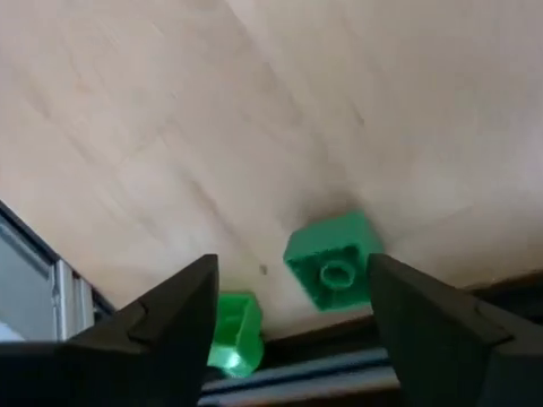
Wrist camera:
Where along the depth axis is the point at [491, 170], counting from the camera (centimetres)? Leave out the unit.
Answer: 12.5
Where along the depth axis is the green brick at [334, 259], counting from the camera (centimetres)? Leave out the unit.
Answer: 13.8
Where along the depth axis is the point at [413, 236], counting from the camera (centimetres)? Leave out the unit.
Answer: 14.7
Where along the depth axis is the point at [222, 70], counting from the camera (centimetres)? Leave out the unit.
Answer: 13.1
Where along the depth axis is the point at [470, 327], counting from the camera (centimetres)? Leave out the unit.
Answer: 6.4
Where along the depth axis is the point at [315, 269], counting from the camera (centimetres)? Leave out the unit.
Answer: 14.7
